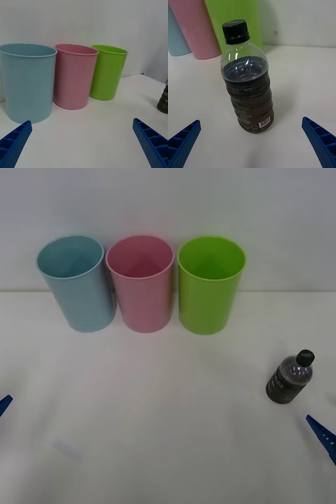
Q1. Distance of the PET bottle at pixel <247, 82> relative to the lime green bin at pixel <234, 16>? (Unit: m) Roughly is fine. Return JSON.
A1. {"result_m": 0.26}

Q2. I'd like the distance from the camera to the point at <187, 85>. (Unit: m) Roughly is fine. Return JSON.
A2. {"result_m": 0.41}

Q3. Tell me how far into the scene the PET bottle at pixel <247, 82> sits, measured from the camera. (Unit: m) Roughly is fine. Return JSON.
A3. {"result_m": 0.18}

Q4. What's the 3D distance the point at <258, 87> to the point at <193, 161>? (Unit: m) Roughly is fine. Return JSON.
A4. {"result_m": 0.16}

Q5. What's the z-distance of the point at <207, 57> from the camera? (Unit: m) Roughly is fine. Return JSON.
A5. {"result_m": 0.53}

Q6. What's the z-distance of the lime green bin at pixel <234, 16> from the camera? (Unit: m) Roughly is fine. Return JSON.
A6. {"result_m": 0.37}

